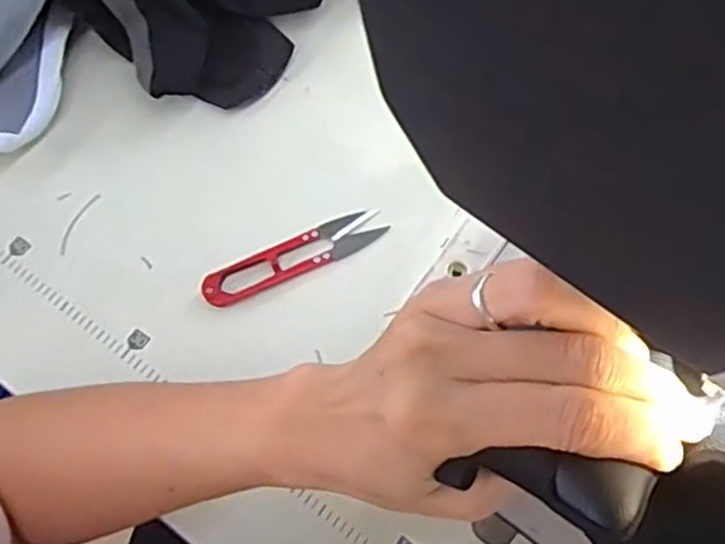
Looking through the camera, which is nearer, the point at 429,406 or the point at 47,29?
the point at 429,406

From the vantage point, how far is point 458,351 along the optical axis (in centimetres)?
22.1

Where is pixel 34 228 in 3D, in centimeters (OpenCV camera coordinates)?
(-20.3, -2.8, 49.0)

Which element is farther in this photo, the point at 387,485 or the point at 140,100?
the point at 140,100

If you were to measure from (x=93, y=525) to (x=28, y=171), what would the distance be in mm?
245

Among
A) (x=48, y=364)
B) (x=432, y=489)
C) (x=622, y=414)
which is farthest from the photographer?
(x=48, y=364)

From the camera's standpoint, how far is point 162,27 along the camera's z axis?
49.8 centimetres

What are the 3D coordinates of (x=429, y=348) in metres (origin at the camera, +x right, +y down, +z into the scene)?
(0.021, 0.023, 0.222)

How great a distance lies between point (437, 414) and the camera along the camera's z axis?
21.0cm

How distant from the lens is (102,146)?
19.78 inches

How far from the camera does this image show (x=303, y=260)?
469 mm

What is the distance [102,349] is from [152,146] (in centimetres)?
13.8

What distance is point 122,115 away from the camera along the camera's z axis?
1.650 ft

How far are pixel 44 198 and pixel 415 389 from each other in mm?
362

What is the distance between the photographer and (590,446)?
199 millimetres

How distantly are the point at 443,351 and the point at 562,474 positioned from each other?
0.049m

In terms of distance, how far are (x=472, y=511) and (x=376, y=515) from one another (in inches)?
7.16

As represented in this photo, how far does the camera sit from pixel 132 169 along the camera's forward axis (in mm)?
498

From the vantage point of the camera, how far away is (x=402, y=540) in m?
0.409

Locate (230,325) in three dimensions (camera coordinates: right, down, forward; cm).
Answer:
(-7.8, 3.2, 46.1)

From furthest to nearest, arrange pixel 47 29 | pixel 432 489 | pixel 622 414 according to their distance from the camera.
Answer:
pixel 47 29
pixel 432 489
pixel 622 414

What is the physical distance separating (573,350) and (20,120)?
0.424 m

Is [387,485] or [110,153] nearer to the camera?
[387,485]
